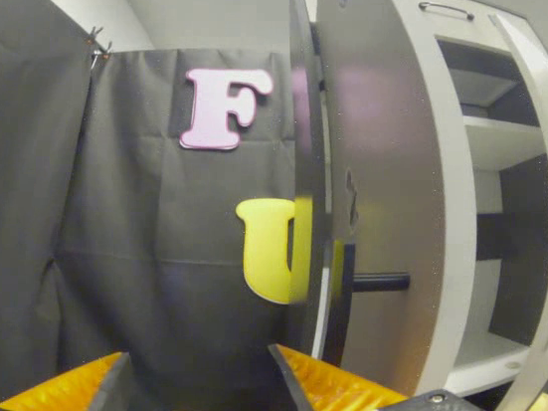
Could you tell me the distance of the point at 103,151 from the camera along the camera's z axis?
35.75 inches

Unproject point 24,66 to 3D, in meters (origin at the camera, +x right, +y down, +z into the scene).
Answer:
(-0.724, -0.488, 0.650)

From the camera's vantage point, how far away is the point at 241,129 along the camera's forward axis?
0.97 m

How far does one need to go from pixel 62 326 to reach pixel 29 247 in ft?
1.05

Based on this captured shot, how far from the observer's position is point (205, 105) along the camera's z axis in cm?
98.8

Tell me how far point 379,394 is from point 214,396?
92.1 centimetres

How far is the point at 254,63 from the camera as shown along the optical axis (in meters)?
1.05

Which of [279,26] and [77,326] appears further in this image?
[279,26]

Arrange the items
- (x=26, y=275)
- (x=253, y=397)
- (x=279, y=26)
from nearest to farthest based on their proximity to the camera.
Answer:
1. (x=26, y=275)
2. (x=253, y=397)
3. (x=279, y=26)

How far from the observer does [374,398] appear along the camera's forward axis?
0.330 ft

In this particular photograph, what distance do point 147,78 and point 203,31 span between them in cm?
231.6

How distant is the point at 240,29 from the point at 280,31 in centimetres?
41.0

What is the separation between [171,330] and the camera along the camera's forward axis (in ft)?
2.69

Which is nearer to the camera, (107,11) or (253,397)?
(253,397)

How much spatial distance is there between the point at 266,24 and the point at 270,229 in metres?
2.70

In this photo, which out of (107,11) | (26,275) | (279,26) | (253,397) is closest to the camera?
(26,275)

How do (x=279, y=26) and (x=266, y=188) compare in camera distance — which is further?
(x=279, y=26)

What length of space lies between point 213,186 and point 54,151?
1.743ft

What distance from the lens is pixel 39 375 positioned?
63.3 centimetres

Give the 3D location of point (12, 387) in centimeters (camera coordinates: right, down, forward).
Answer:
(-67.5, 61.6, 52.1)

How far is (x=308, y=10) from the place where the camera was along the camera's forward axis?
44.0 cm

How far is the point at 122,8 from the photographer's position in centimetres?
209.6

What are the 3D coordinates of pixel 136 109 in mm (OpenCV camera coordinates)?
(-452, -371, 957)
